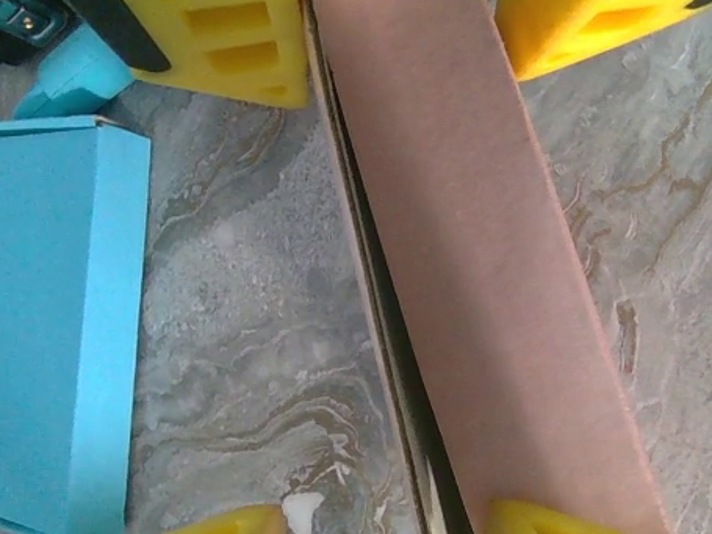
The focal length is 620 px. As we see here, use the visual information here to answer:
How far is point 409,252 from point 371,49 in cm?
3.3

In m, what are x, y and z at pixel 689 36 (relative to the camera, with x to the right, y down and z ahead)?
(0.110, -0.076, 0.202)

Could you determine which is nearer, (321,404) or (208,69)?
(208,69)

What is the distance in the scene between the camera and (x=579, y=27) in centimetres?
9.7

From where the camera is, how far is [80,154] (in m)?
0.294

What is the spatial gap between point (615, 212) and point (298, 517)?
0.175 m

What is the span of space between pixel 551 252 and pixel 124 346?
251mm

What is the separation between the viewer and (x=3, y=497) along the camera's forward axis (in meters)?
0.295

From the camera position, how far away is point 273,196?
27.5cm

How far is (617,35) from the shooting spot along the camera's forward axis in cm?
10.2

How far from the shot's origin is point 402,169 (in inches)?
3.88

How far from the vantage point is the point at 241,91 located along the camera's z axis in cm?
9.9

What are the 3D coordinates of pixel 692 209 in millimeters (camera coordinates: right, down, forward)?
(109, -19, 197)

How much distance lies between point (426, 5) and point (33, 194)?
267mm

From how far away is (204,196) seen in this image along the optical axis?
0.294 metres

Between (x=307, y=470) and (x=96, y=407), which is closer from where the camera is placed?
(x=307, y=470)

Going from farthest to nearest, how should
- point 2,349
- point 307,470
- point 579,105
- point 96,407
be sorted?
1. point 2,349
2. point 96,407
3. point 307,470
4. point 579,105

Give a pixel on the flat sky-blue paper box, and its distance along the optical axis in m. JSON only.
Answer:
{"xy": [25, 323], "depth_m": 0.300}

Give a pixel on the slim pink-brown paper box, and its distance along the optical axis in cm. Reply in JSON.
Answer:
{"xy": [462, 243], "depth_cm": 9.6}
